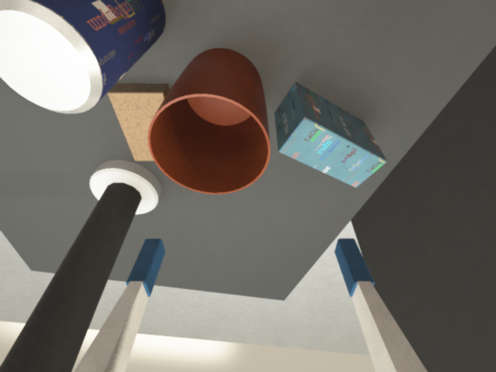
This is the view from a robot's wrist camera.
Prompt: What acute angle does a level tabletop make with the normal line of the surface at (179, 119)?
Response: Approximately 3°

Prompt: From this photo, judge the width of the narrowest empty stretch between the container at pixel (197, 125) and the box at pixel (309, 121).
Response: Approximately 1.5 centimeters

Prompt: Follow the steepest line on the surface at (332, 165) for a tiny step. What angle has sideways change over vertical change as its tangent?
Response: Approximately 90°

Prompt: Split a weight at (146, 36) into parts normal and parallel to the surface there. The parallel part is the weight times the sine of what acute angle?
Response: Approximately 90°

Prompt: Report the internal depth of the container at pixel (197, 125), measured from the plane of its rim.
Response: Approximately 10.3 centimeters

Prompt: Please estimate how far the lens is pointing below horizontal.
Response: Approximately 46°

